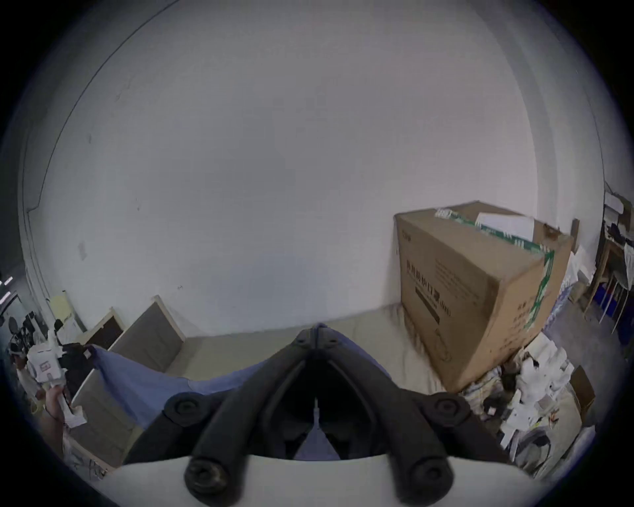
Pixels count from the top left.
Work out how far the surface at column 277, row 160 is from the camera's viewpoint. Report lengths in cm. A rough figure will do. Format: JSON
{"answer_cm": 71}
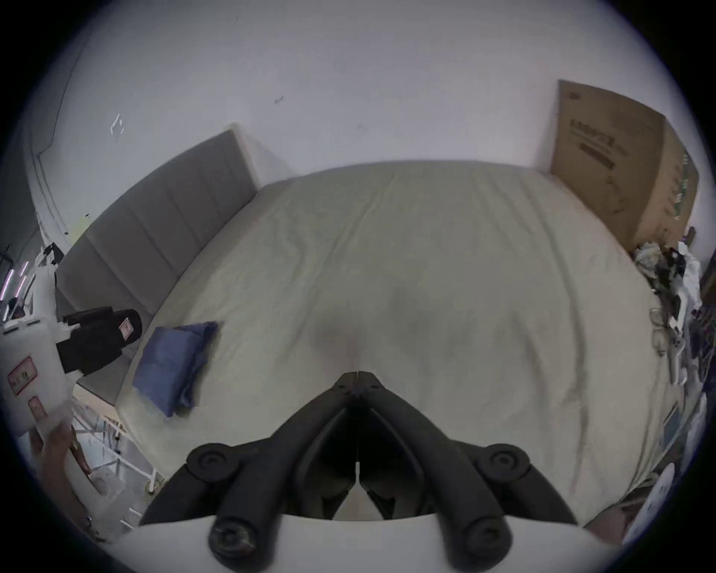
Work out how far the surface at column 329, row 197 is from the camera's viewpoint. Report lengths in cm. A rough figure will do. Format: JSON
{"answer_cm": 65}
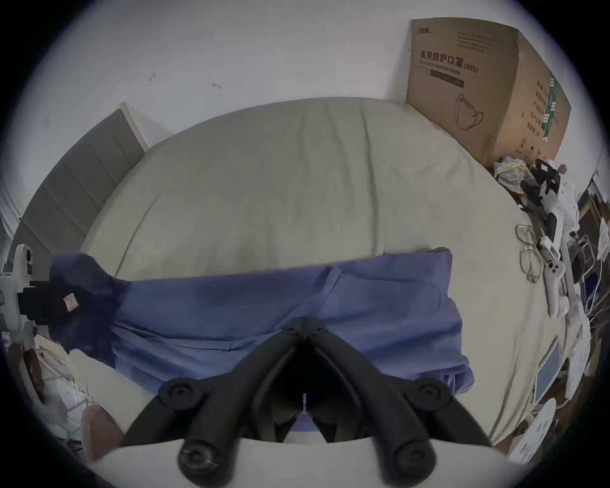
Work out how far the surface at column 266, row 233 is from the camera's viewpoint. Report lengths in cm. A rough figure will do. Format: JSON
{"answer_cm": 24}
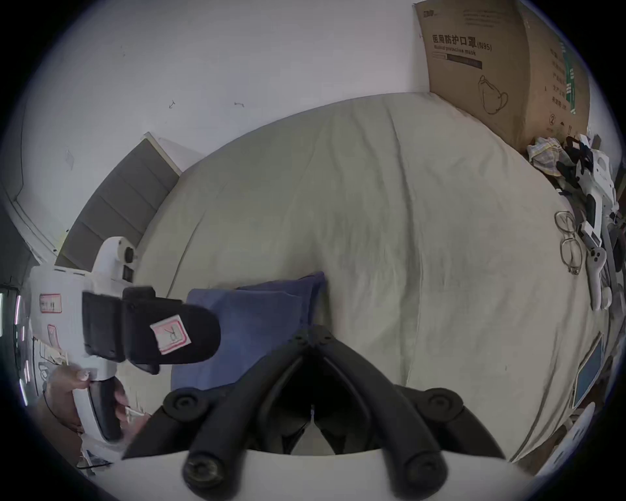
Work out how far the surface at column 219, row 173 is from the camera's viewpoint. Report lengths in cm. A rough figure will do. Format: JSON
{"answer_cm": 59}
